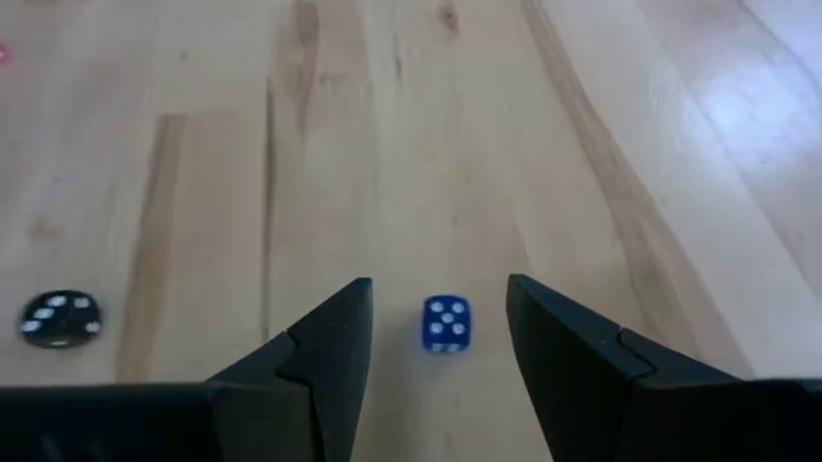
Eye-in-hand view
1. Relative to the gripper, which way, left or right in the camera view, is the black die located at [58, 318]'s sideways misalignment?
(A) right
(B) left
(B) left
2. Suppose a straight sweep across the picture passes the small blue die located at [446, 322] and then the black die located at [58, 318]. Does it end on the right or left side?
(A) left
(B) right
(A) left
